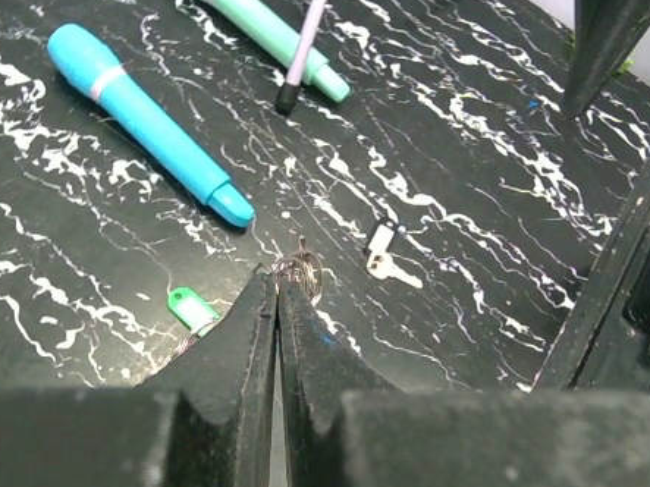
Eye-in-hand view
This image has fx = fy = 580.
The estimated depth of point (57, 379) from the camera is 39.2 centimeters.
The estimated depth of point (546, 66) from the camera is 71.8 centimeters.
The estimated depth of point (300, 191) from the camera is 52.3 centimeters.
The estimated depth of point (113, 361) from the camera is 40.8 centimeters.
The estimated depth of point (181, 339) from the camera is 43.1 centimeters.
